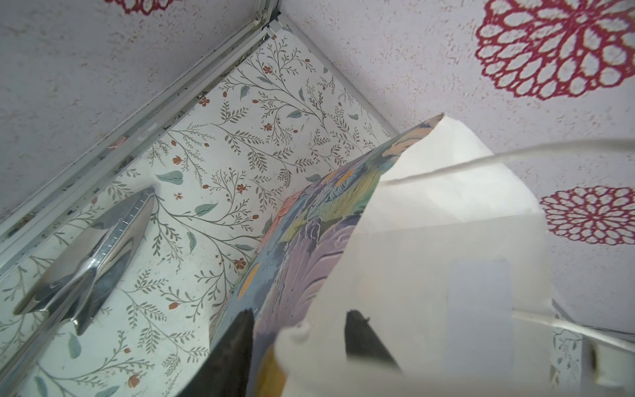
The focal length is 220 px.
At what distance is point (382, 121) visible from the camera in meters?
0.489

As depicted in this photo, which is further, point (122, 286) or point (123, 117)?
point (123, 117)

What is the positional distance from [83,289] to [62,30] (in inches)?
9.94

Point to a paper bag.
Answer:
[310,247]

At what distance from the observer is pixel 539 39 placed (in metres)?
0.301

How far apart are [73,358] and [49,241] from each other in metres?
0.122

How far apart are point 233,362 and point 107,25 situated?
338 millimetres

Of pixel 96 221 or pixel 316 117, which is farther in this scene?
pixel 316 117

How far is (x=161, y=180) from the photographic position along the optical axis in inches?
12.09

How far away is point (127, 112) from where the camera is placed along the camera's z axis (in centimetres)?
33.3

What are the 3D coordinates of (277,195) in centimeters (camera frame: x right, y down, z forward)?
(-4.0, -0.3, 36.2)

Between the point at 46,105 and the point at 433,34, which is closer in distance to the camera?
the point at 46,105

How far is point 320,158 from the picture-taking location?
1.333 ft

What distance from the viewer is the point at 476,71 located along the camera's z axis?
36.3 cm

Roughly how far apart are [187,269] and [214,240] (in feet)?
0.154

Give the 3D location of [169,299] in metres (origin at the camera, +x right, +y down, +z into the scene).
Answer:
(-0.168, 0.122, 0.281)

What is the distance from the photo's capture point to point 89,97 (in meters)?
0.278

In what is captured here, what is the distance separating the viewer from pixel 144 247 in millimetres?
283
